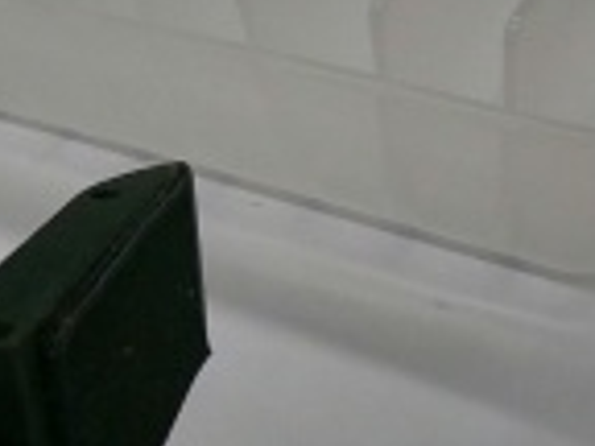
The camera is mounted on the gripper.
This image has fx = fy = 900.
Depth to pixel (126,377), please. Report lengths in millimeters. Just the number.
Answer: 84
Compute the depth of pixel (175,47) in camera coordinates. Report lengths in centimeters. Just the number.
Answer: 18.2
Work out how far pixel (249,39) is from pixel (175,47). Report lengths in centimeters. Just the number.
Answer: 1.5
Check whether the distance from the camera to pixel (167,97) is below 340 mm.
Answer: yes
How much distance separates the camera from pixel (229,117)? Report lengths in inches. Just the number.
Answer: 7.6
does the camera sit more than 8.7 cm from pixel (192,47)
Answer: yes
